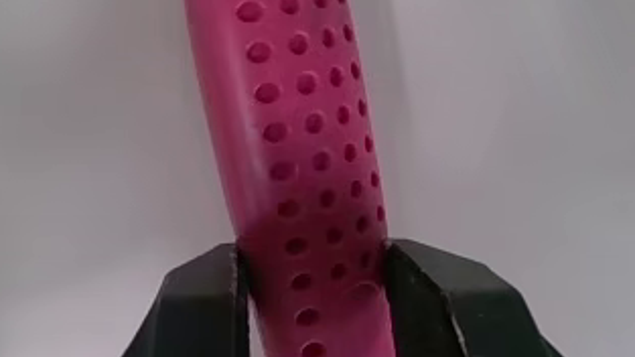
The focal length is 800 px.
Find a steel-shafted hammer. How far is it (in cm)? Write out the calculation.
Pixel: (289, 63)
Edge pixels: (220, 172), (373, 140)
Size in the image = √((373 − 220)² + (172 − 140)²) = 156 px
True size ≈ 1.9 cm
Depth = focal length × true size / size in the image = 800 × 1.9 / 156 = 9.7 cm
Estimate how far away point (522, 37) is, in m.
0.10
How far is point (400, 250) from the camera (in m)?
0.09
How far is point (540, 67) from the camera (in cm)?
10.6
